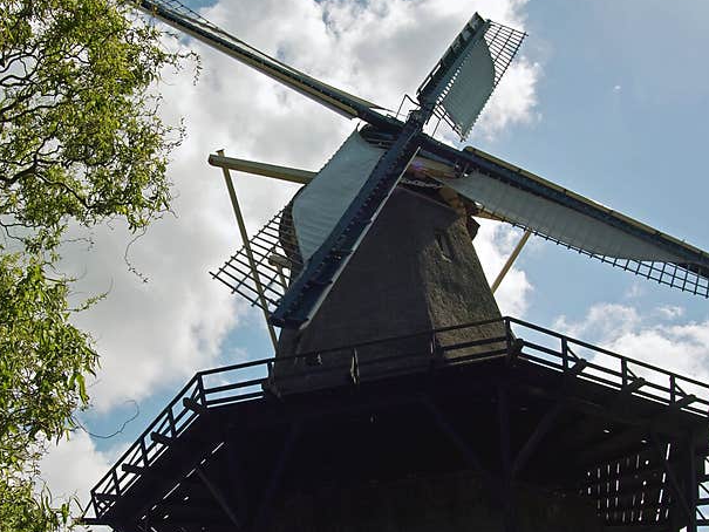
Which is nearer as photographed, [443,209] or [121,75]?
[121,75]

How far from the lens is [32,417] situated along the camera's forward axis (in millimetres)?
7363

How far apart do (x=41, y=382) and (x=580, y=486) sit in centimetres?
1407

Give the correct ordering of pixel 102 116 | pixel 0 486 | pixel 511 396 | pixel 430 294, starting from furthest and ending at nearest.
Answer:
pixel 430 294
pixel 511 396
pixel 102 116
pixel 0 486

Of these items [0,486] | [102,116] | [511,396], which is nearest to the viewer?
[0,486]

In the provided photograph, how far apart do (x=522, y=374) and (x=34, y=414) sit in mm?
10415

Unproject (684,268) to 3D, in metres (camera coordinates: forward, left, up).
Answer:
(22.45, -7.57, -0.08)

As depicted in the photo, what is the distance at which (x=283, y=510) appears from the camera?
18861 millimetres

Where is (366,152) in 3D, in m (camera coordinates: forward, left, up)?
(23.48, -0.28, 2.73)

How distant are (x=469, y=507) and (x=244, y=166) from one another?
31.5 feet

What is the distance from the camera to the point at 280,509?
18907 mm

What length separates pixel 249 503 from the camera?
708 inches

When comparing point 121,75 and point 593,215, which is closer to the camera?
point 121,75

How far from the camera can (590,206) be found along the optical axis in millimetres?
22879

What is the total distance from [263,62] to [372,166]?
5.44 metres

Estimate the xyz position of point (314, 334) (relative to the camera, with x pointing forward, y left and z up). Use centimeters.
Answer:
(1991, 83, -142)

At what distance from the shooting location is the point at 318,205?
21.6 m

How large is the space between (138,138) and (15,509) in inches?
155

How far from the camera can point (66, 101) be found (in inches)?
354

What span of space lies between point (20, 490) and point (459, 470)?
37.7ft

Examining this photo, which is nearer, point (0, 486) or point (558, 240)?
point (0, 486)

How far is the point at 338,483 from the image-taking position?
725 inches

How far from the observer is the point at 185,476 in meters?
17.6
